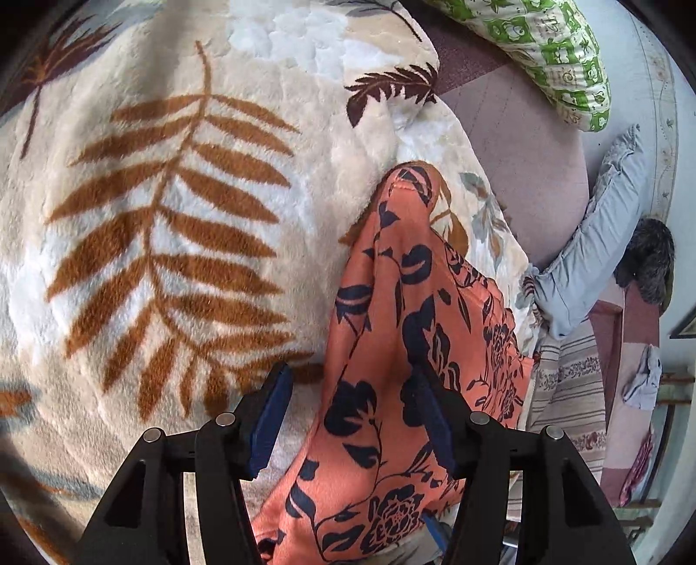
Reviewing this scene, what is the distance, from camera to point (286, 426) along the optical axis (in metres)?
0.124

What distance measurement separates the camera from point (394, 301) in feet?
0.422

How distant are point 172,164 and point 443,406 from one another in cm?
14.0

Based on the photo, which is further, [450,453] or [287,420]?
[287,420]

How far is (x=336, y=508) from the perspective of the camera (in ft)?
0.343

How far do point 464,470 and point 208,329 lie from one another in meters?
0.104

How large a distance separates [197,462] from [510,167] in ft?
1.444

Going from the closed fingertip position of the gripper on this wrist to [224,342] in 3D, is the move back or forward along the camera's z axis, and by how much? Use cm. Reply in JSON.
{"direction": "back", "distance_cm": 2.8}

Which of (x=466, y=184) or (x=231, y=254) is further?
(x=466, y=184)

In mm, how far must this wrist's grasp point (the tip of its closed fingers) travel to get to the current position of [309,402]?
30

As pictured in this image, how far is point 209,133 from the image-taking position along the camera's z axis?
89 mm

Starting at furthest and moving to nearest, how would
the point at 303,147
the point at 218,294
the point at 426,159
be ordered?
the point at 426,159 → the point at 303,147 → the point at 218,294

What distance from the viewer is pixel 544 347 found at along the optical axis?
630 millimetres

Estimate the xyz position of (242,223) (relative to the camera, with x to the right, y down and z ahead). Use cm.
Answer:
(-4.6, -3.2, 10.6)

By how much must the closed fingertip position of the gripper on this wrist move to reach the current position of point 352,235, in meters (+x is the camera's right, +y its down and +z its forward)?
(0.001, -0.070, 0.018)

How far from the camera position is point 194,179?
88mm

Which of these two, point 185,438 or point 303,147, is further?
point 303,147

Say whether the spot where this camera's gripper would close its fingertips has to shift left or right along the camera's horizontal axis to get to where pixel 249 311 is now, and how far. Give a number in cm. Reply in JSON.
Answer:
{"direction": "left", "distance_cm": 4.2}

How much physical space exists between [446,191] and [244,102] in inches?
7.68

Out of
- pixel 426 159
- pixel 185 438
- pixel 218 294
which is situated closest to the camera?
pixel 185 438

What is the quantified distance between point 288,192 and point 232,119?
47mm

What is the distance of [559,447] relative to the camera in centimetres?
5.4

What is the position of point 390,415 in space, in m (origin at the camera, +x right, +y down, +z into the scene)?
(0.021, 0.059, 0.126)

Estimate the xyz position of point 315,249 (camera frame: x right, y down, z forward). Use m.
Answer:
(-0.017, -0.024, 0.133)

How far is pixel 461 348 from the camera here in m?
0.183

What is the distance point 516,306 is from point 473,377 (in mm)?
292

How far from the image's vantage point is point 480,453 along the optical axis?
0.061m
